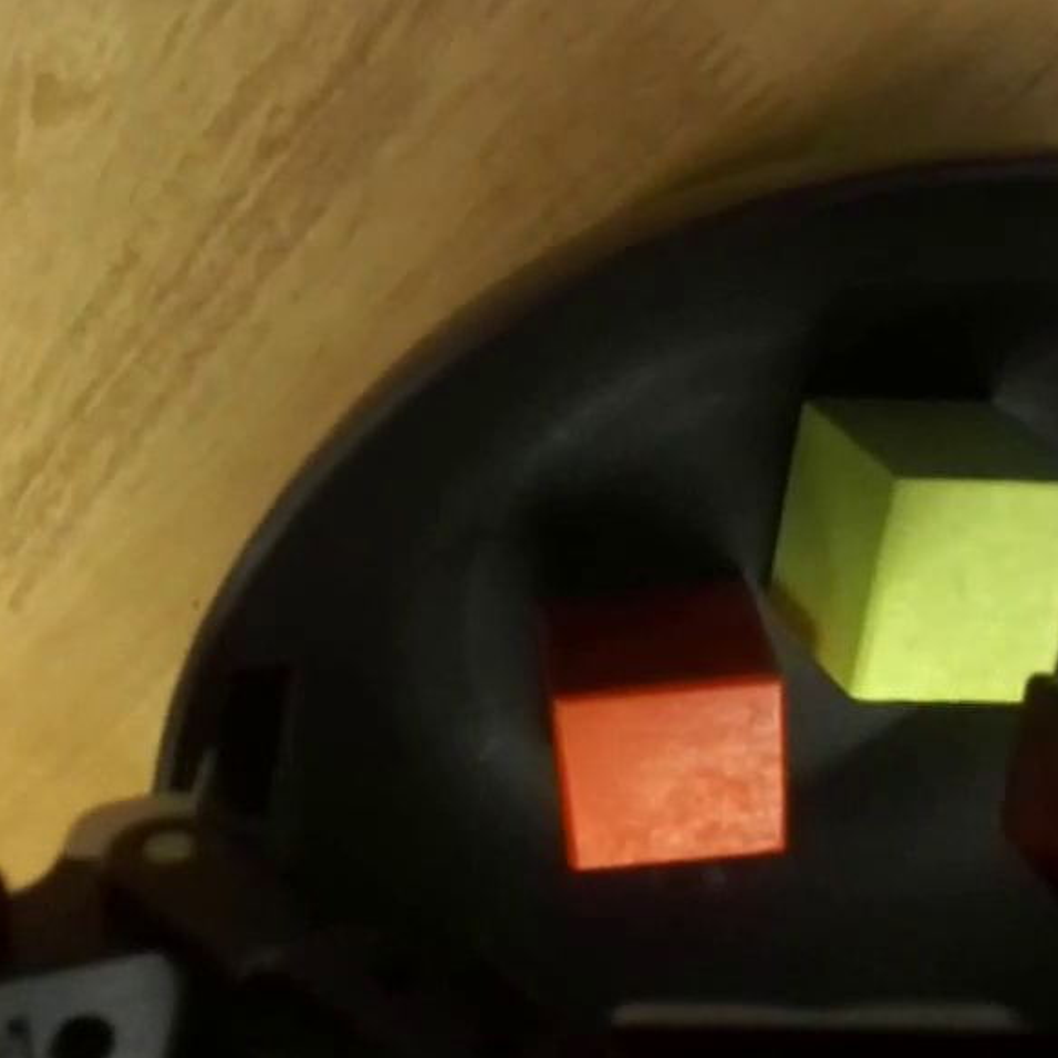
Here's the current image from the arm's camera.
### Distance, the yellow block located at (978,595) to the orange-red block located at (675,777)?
4.7cm

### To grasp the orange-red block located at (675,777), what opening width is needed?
3.2cm

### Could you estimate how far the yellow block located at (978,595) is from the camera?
17.7cm

